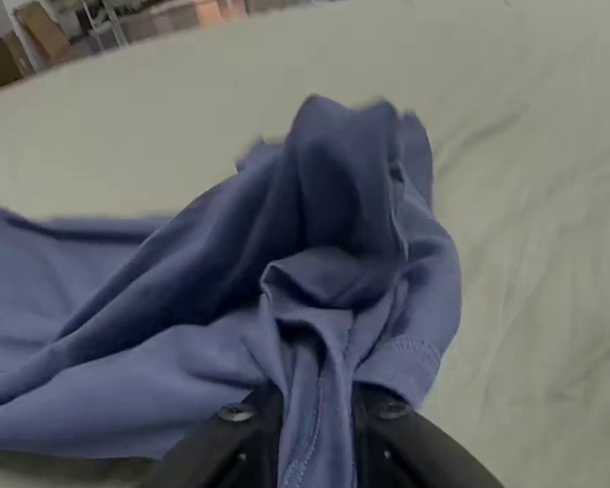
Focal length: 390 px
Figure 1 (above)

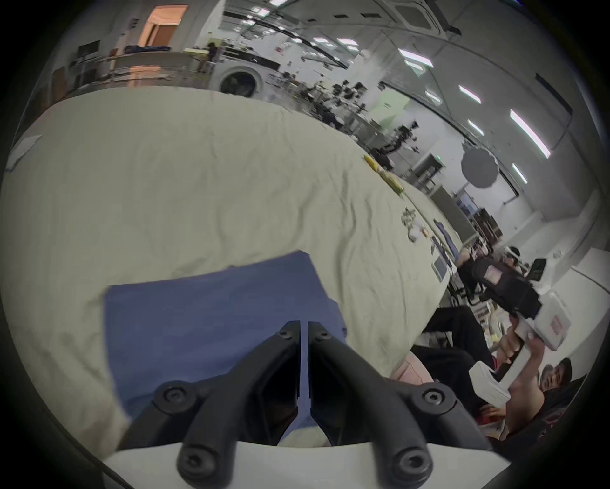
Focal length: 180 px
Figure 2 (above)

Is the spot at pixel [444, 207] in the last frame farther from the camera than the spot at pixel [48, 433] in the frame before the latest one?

Yep.

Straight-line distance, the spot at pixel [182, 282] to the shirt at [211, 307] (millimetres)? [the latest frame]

40 mm.

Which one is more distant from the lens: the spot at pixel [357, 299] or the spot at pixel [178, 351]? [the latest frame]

The spot at pixel [357, 299].

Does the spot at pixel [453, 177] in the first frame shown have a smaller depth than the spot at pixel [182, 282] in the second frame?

Nope.

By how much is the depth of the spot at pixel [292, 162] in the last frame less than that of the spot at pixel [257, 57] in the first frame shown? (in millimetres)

163 mm.

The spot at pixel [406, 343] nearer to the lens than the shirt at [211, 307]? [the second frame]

Nope.

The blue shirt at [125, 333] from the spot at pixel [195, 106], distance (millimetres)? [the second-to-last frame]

410 mm.

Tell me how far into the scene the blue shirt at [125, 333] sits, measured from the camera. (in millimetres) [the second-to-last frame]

168 mm.

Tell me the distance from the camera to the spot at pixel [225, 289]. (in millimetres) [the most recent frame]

176 mm.

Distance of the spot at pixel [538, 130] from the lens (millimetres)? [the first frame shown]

330 mm.

